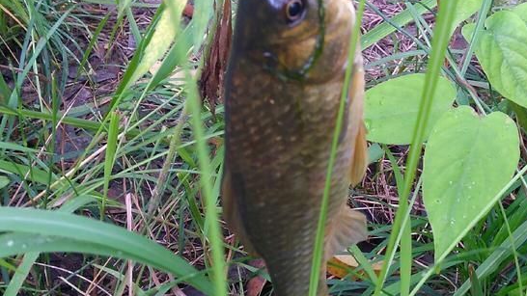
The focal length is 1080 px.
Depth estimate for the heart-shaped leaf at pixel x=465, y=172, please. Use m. 0.411 meters
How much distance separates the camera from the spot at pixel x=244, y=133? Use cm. 37.9 centimeters
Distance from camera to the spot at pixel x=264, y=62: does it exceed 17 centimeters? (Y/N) Y
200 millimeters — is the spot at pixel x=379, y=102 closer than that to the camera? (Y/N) N
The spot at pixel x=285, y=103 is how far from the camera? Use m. 0.378 meters
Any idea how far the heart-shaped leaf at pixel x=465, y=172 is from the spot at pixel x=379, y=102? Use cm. 5.4 centimeters
